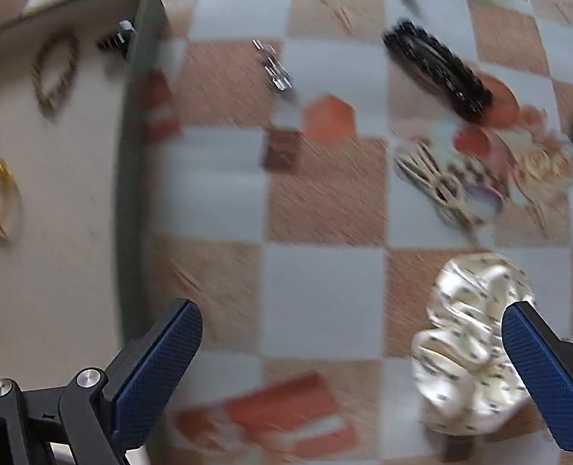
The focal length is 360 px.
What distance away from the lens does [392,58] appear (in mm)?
202

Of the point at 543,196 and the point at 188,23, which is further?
the point at 188,23

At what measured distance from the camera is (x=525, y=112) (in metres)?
0.195

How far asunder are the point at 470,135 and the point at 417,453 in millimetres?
199

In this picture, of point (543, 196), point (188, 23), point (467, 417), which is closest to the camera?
point (467, 417)

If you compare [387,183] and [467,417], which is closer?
[467,417]

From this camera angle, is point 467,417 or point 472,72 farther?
point 472,72

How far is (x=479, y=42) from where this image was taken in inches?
7.92

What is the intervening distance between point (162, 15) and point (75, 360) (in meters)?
0.233

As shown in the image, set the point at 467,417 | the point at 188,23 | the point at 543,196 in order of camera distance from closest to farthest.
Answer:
the point at 467,417 → the point at 543,196 → the point at 188,23

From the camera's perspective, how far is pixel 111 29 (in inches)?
8.24

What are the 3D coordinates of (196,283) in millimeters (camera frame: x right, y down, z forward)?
(-50, 28, 194)

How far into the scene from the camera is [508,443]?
0.557 ft

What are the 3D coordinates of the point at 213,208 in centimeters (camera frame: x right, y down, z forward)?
(-4.1, -1.3, 19.8)

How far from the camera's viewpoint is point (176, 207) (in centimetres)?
19.9

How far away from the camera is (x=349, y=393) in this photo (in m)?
0.184

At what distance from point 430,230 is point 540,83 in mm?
147

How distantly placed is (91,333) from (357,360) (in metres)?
0.157

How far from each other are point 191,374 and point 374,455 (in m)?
0.114

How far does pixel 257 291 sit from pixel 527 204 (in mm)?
173

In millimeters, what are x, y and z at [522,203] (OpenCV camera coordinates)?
(146, -16, 189)

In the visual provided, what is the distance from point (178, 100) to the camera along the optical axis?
20.6cm

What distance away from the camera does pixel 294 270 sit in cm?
19.2
